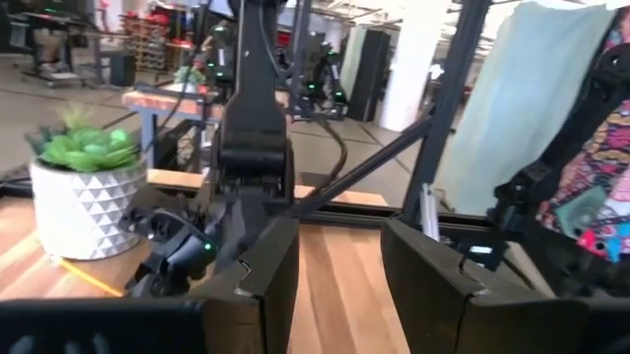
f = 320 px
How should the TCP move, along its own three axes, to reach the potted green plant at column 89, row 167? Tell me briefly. It's 28.7 cm left, 6.1 cm down and 26.7 cm forward.
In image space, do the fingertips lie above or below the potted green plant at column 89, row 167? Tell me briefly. In the camera image, the fingertips are below the potted green plant at column 89, row 167.
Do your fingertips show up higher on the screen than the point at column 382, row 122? No.
